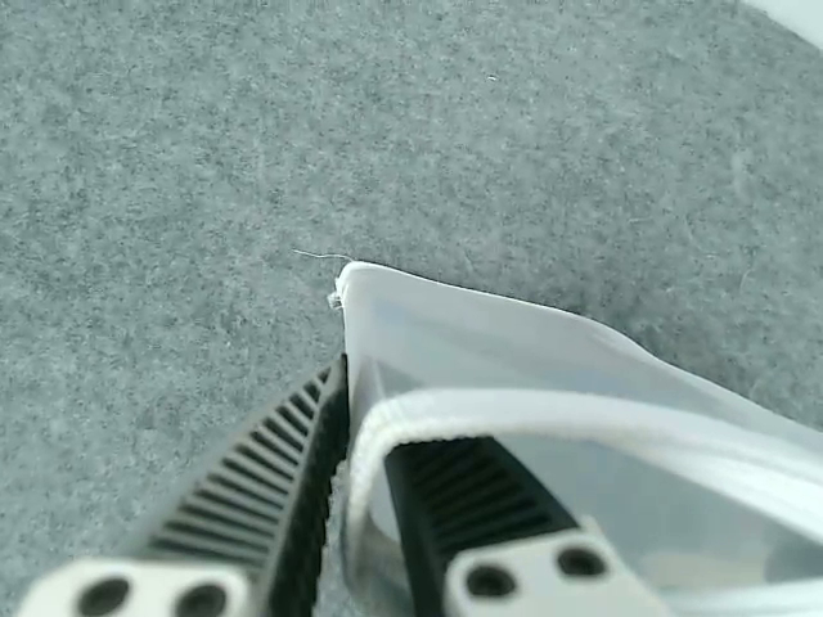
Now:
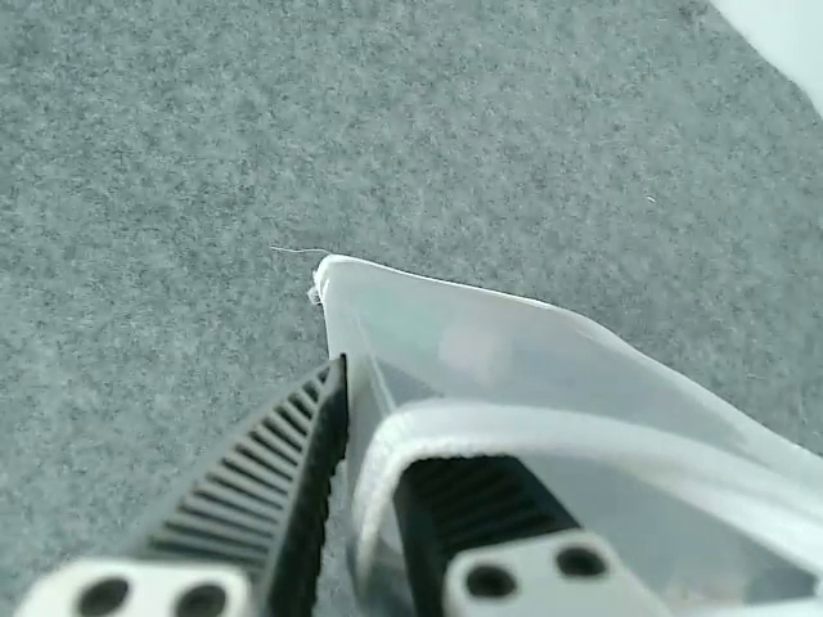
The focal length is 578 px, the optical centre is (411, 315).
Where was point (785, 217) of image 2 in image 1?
[640, 53]
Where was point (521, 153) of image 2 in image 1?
[356, 75]
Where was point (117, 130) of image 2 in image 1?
out of view
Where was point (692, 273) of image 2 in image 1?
[561, 139]
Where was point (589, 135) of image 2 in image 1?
[420, 35]
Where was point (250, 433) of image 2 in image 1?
on the gripper
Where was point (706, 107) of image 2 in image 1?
out of view
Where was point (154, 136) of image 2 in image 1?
out of view
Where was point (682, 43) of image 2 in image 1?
out of view
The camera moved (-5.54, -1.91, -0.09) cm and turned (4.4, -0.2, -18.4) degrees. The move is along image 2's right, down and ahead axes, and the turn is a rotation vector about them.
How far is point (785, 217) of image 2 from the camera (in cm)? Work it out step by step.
Same point in image 1: (640, 53)
Lens distortion: small
With the camera's turn undone = (640, 53) rotated by (-4.4, 0.2, 18.4) degrees = (699, 186)
Shift in x = 699 - 785 = -86 px
Pixels from centre = 699 - 411 = 288 px
Depth = (focal length * move right - pixels from centre * move ahead) / shift = (578 * (-5.54) - 288 * (-0.09)) / (-86) = (-3202.12 - (-25.92)) / (-86) = -3176.2 / (-86) = 36.9 cm
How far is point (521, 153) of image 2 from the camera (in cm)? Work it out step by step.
Same point in image 1: (356, 75)
Lens distortion: small
With the camera's turn undone = (356, 75) rotated by (-4.4, 0.2, 18.4) degrees = (429, 120)
Shift in x = 429 - 521 = -92 px
Pixels from centre = 429 - 411 = 18 px
Depth = (focal length * move right - pixels from centre * move ahead) / shift = (578 * (-5.54) - 18 * (-0.09)) / (-92) = (-3202.12 - (-1.62)) / (-92) = -3200.5 / (-92) = 34.8 cm
